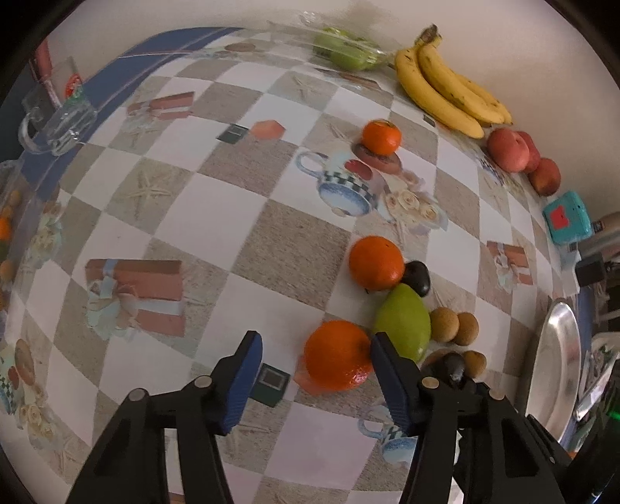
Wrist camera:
Between point (x=393, y=263) and point (x=491, y=155), the object deeper in the scene is point (x=491, y=155).
From the viewpoint of this photo, point (x=168, y=433) is 4.3 in away.
Between point (x=245, y=247) and point (x=303, y=416), the one closer to the camera is point (x=303, y=416).
The additional distance from the camera to point (x=281, y=107), beyond point (x=319, y=275), is 1.4 in.
The Euclidean distance from point (x=393, y=263) to point (x=281, y=107) measures 7.4 in.
distance from point (x=303, y=416) to point (x=491, y=155) is roughly 16.4 in
